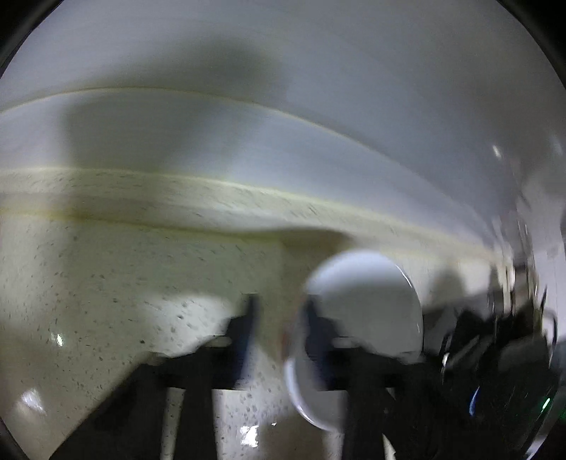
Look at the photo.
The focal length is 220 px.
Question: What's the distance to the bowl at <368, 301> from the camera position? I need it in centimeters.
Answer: Roughly 14.0 cm from the viewpoint.

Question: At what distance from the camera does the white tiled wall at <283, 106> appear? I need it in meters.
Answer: It's roughly 0.077 m from the lens.

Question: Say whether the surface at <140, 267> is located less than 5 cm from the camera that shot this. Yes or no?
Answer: No.

